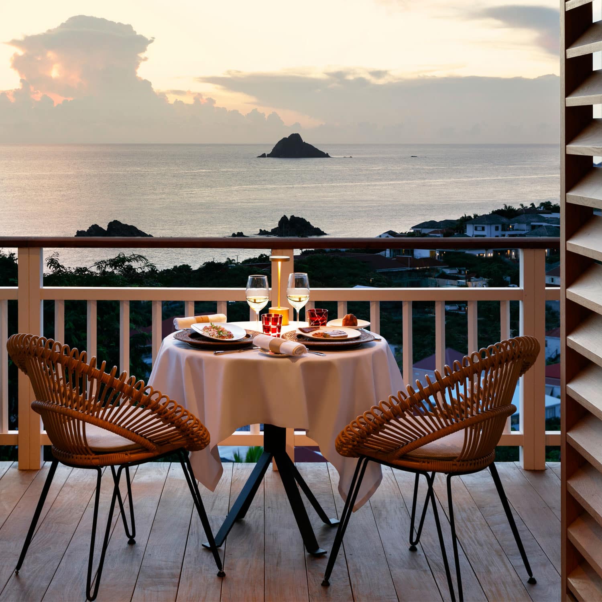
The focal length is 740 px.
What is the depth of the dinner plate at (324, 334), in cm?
254.3
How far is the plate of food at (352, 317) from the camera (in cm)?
267.8
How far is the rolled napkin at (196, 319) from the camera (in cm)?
268.6
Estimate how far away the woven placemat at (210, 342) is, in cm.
242.4
